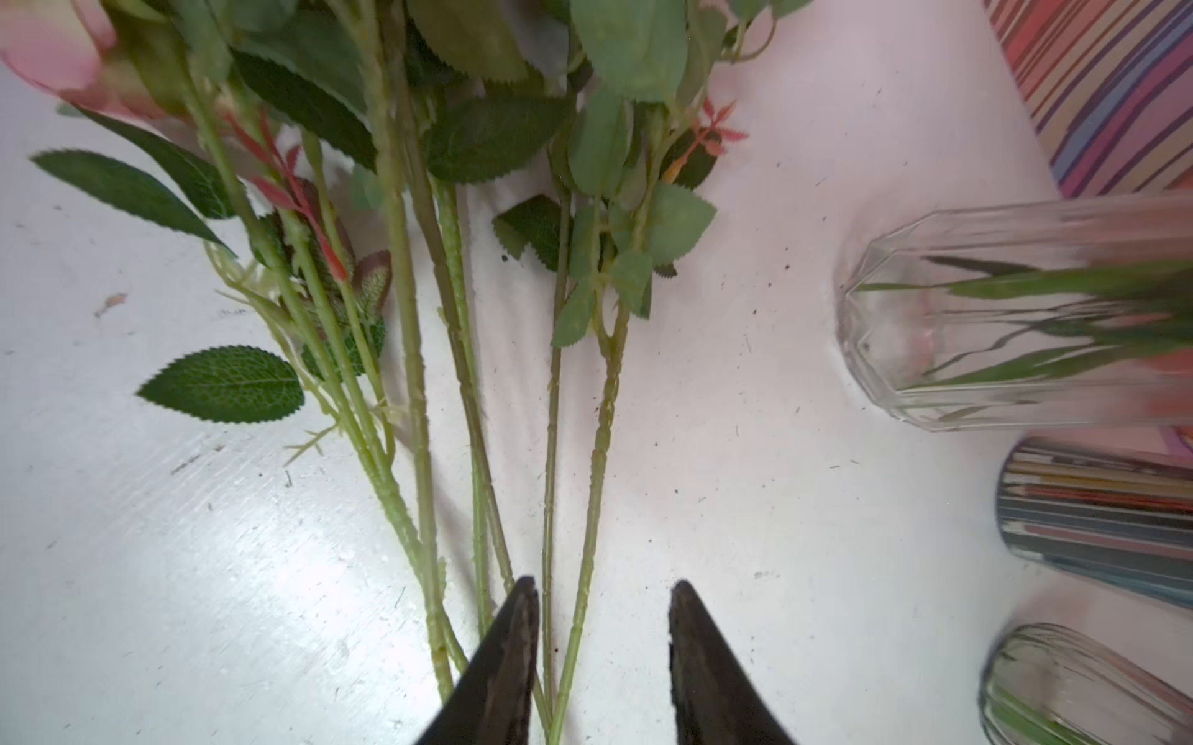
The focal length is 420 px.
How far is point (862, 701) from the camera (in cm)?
26.0
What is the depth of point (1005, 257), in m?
0.179
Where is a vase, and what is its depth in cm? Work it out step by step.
Location: (1016, 316)
Opposite edges: (1013, 206), (1020, 426)
Span in the image = √((1020 − 1013)² + (426 − 206)²) = 220 px
Actual span ≈ 9.4 cm
Depth = focal length × actual span / span in the image = 420 × 9.4 / 220 = 17.9 cm
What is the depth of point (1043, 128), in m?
0.323
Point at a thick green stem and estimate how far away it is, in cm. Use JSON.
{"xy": [623, 311], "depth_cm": 15.2}
